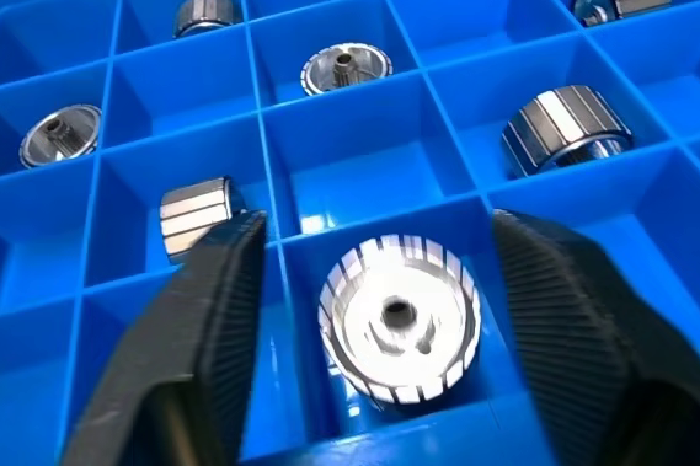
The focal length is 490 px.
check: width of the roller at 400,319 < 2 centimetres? No.
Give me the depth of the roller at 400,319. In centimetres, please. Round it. 12 centimetres, roughly.
